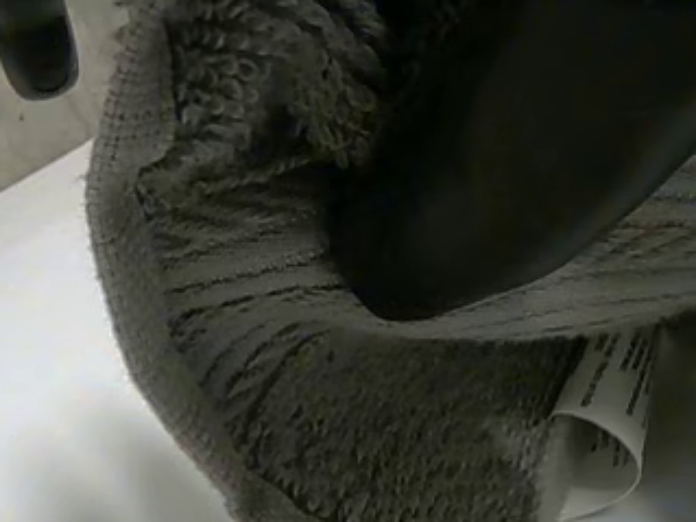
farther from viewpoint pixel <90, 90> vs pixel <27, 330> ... pixel <90, 90>
